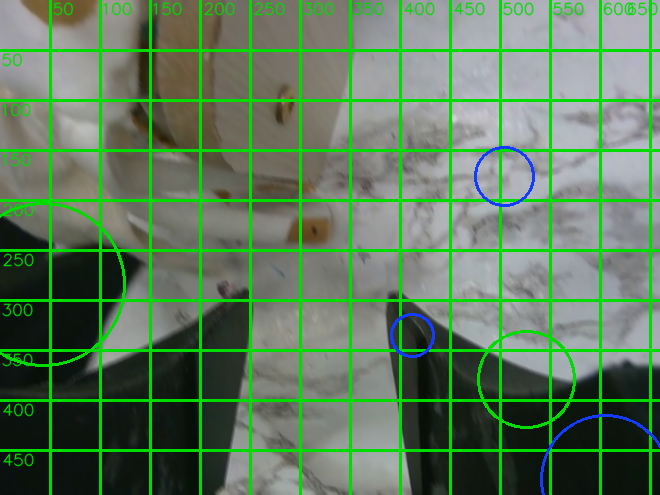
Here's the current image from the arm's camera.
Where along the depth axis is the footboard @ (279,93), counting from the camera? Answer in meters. It's 0.121 m away.
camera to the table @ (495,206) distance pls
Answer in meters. Approximately 0.214 m.
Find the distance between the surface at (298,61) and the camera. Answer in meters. I'd estimate 0.130 m.
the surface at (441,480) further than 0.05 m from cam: Yep.
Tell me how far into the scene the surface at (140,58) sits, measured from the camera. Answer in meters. Maybe 0.096 m.
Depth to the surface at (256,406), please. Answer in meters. Approximately 0.251 m.
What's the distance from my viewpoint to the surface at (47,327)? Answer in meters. I'd say 0.123 m.
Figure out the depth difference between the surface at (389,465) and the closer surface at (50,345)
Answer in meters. 0.118 m, approximately.
